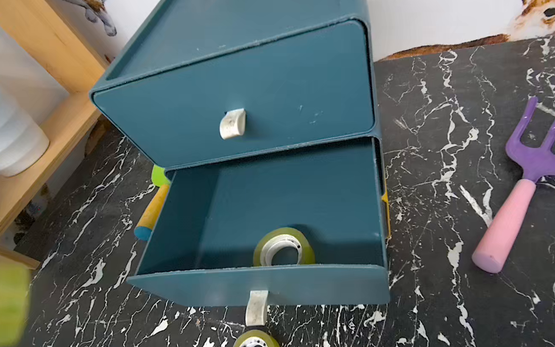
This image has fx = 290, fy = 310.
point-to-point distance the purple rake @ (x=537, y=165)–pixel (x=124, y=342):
51.1 cm
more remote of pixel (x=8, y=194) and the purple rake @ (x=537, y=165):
Pixel (x=8, y=194)
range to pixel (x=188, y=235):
28.3 cm
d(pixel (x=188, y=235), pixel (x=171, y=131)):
10.1 cm
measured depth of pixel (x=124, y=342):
35.6 cm
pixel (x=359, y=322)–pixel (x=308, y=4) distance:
25.3 cm
